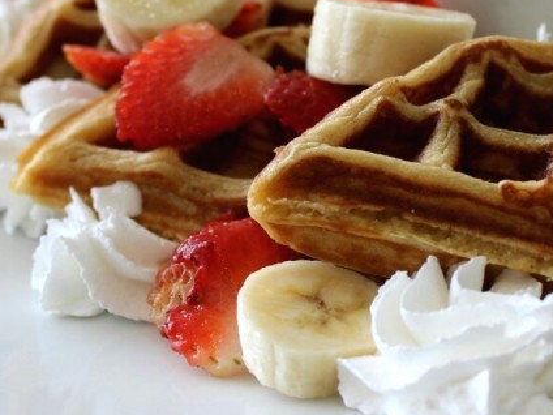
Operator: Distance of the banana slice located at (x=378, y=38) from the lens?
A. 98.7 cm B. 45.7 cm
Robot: B
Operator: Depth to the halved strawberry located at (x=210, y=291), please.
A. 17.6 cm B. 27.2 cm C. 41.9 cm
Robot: C
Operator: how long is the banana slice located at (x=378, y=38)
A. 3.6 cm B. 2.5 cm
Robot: A
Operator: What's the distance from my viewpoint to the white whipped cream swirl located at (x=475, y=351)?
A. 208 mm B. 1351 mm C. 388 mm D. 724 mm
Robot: C
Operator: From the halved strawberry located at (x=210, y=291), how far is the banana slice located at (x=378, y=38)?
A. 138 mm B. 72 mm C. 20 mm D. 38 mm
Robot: B
